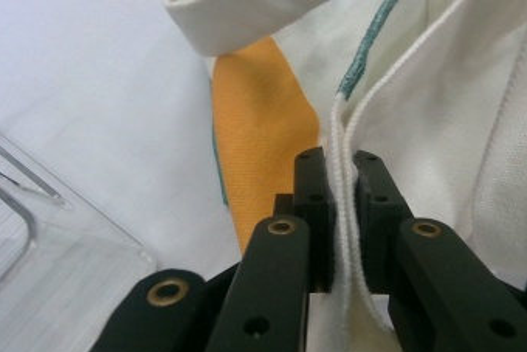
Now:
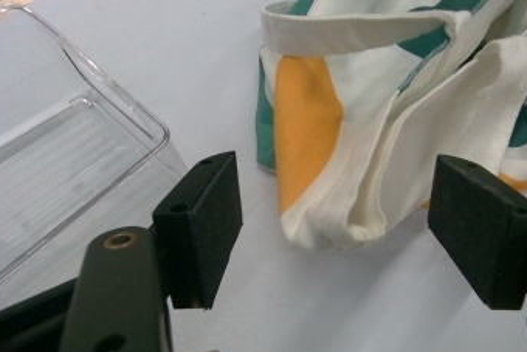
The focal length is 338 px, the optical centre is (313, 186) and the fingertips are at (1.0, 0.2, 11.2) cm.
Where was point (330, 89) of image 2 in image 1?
[295, 89]
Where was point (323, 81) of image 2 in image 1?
[280, 80]
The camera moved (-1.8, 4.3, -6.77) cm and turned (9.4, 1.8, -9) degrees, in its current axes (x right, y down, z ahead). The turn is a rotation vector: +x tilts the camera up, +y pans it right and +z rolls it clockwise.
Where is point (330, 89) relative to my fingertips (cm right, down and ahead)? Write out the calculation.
Same point in image 1: (295, 89)
Lens distortion: small
Without the rotation = (295, 89) rotated by (-9.4, -1.8, 9) degrees = (296, 144)
Disparity in y = 144 - 89 = 55 px
Pixels from centre = 144 - 186 = -42 px
Depth = (focal length * move down - pixels from centre * move ahead) / disparity = (338 * 4.3 - (-42) * (-6.77)) / 55 = (1453.4 - 284.34) / 55 = 1169.06 / 55 = 21.3 cm
Right of the camera = (x - centre x) * depth / focal length = (330 - 313) * 21.3 / 338 = 1.1 cm
Down from the camera = (y - centre y) * depth / focal length = (89 - 186) * 21.3 / 338 = -6.1 cm
Offset = (right, down, depth) - fingertips = (1.1, -6.1, 21.3) - (1.0, 0.2, 11.2) = (0.1, -6.3, 10.1) cm
Between the fingers? no
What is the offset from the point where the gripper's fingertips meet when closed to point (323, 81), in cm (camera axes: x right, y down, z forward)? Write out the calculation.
Same point in image 1: (280, 80)
Lens distortion: small
Without the rotation = (280, 80) rotated by (-9.4, -1.8, 9) degrees = (283, 134)
Disparity in y = 134 - 81 = 53 px
Pixels from centre = 134 - 186 = -52 px
Depth = (focal length * move down - pixels from centre * move ahead) / disparity = (338 * 4.3 - (-52) * (-6.77)) / 53 = (1453.4 - 352.04) / 53 = 1101.36 / 53 = 20.8 cm
Right of the camera = (x - centre x) * depth / focal length = (323 - 313) * 20.8 / 338 = 0.6 cm
Down from the camera = (y - centre y) * depth / focal length = (81 - 186) * 20.8 / 338 = -6.5 cm
Offset = (right, down, depth) - fingertips = (0.6, -6.5, 20.8) - (1.0, 0.2, 11.2) = (-0.4, -6.7, 9.6) cm
Between the fingers? no
